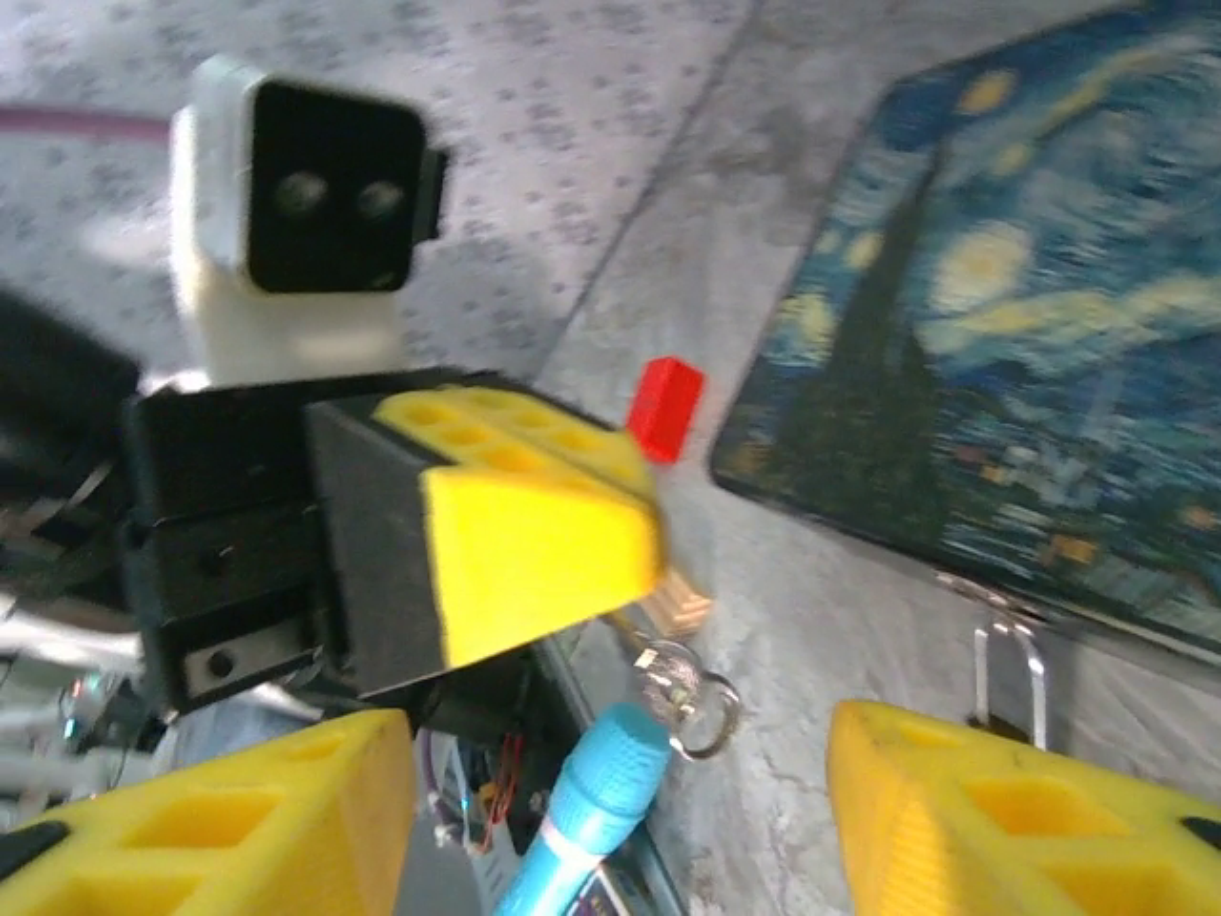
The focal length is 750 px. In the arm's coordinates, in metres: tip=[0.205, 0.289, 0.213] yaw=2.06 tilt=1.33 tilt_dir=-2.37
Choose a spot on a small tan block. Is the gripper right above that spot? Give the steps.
Small tan block: at (682, 607)
Where the gripper would land: (1060, 881)
Error right in the picture ≈ -0.160 m
Error up in the picture ≈ 0.168 m
Picture right, in the arm's axes = (cos(yaw), sin(yaw)) = (cos(2.06), sin(2.06)) = (-0.470, 0.883)
Picture up, in the arm's axes = (-sin(yaw), cos(yaw)) = (-0.883, -0.470)
Move = error right × picture right + error up × picture up = -0.160 × (-0.470, 0.883) + 0.168 × (-0.883, -0.470) = (-0.073, -0.220) m
Target = tip + move = (0.205, 0.289) + (-0.073, -0.220) = (0.132, 0.069) m
Distance to move = √((-0.073)² + (-0.220)²) = 0.232 m
Lined up (within 0.02 m)? 0.232 ≥ 0.02, so no
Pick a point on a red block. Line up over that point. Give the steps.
Red block: at (666, 405)
Where the gripper would land: (1060, 881)
Error right in the picture ≈ -0.146 m
Error up in the picture ≈ 0.300 m
Picture right, in the arm's axes = (cos(yaw), sin(yaw)) = (cos(2.06), sin(2.06)) = (-0.470, 0.883)
Picture up, in the arm's axes = (-sin(yaw), cos(yaw)) = (-0.883, -0.470)
Move = error right × picture right + error up × picture up = -0.146 × (-0.470, 0.883) + 0.300 × (-0.883, -0.470) = (-0.196, -0.270) m
Target = tip + move = (0.205, 0.289) + (-0.196, -0.270) = (0.009, 0.019) m
Distance to move = √((-0.196)² + (-0.270)²) = 0.334 m
Lined up already (within 0.02 m)? 0.334 ≥ 0.02, so no
